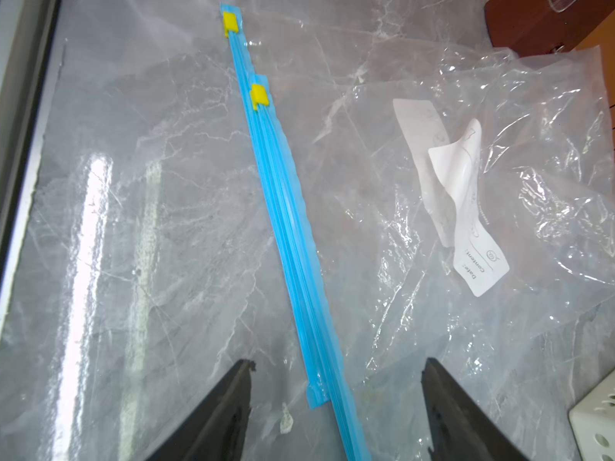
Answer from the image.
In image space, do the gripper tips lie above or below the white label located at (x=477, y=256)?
below
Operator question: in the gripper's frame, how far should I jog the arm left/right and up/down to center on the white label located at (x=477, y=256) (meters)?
right by 0.129 / down by 0.044
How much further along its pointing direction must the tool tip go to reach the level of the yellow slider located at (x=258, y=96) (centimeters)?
13.3
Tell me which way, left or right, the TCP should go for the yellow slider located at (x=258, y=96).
left
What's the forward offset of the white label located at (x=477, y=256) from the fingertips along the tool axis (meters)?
0.143
